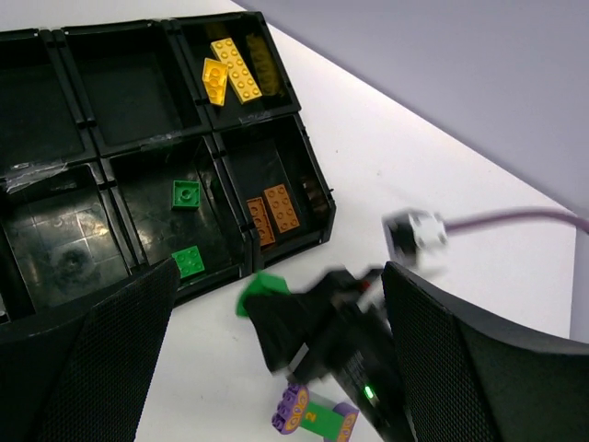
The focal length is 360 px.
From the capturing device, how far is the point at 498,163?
717 mm

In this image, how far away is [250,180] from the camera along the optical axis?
1.644 feet

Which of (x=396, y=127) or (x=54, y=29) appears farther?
(x=396, y=127)

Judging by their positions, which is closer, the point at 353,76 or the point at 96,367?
the point at 96,367

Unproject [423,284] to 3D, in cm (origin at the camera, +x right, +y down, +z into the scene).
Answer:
(4.2, 2.0, 11.4)

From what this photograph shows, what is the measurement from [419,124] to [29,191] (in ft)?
1.938

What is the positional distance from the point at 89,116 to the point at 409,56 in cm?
44.7

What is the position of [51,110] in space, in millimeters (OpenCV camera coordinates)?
(-282, -133, 417)

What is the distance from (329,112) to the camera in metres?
0.576

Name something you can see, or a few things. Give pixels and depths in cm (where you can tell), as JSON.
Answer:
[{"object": "tray", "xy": [55, 138], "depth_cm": 41.4}, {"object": "held brick", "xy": [262, 288]}, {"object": "yellow legos", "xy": [235, 69], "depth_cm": 50.3}]

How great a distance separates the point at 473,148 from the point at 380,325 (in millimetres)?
573

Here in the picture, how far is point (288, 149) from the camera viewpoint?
498 mm

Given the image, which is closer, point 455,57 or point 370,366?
point 370,366

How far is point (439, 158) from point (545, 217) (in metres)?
0.297

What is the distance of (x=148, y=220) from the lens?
0.442 metres

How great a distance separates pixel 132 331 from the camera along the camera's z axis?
0.358ft

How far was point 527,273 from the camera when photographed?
700 millimetres

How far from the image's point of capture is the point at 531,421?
0.060 meters
